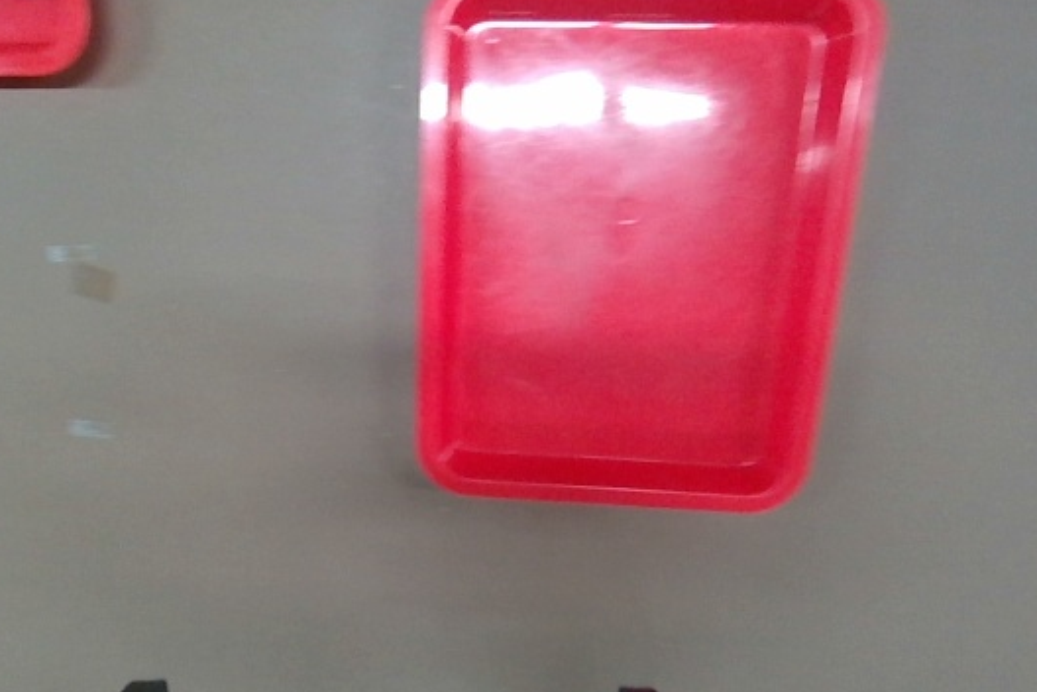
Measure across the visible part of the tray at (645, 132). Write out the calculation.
Physical size ≈ 26.2 cm
Edges: (424, 225), (847, 241)
Apparent size = √((847 − 424)² + (241 − 225)²) = 423 px
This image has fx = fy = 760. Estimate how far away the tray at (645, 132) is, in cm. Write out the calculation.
Distance = focal length × physical size ÷ apparent size = 760 × 26.2 ÷ 423 = 47.1 cm
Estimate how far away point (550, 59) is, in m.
0.473
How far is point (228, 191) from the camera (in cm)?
51.7
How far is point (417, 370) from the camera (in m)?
0.541
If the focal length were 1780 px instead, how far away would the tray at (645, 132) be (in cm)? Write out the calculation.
Distance = focal length × physical size ÷ apparent size = 1780 × 26.2 ÷ 423 = 110.3 cm
